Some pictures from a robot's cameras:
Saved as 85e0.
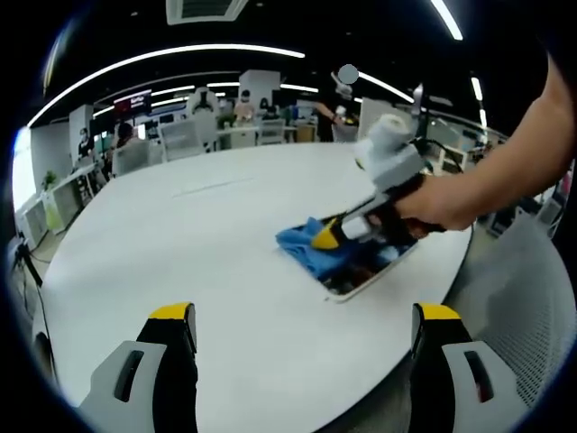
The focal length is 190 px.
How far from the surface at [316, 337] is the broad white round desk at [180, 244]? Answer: 26.5 centimetres.
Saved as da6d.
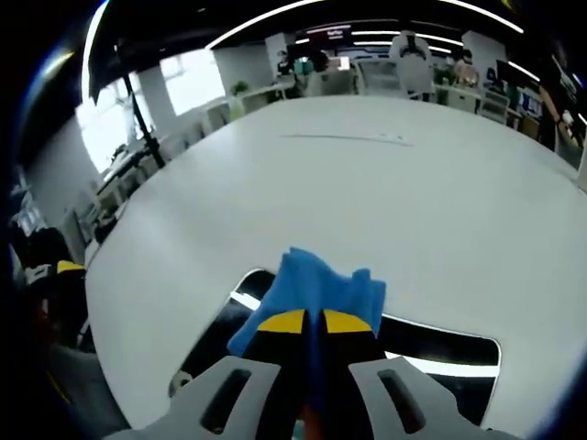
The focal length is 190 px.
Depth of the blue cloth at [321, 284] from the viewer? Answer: 12.1 centimetres.
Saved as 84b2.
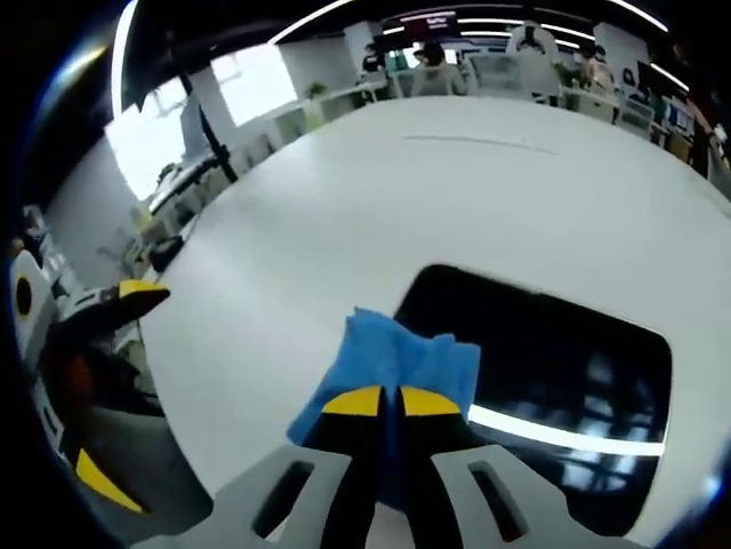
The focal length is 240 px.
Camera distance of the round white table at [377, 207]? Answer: 26.2 centimetres.
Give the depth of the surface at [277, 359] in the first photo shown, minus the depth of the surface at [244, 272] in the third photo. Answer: -9.9 centimetres.
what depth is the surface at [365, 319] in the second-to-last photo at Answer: 10.0 centimetres.
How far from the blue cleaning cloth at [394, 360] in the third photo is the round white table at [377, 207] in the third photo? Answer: 18.8 centimetres.
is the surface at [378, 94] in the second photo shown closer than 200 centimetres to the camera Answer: Yes.
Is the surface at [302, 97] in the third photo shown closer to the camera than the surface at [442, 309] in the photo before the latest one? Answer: No.
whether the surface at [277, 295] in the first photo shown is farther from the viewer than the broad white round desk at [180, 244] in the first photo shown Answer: No.
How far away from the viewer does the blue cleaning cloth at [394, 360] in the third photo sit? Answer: 12.1 centimetres.
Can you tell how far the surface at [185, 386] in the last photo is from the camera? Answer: 16.2 centimetres.
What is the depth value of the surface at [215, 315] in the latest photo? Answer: 21.4 centimetres.
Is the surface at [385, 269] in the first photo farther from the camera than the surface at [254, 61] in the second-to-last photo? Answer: No.
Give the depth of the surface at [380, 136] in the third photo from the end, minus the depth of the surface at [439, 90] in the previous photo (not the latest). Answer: -149.4 centimetres.
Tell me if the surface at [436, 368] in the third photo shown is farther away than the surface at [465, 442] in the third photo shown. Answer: Yes.
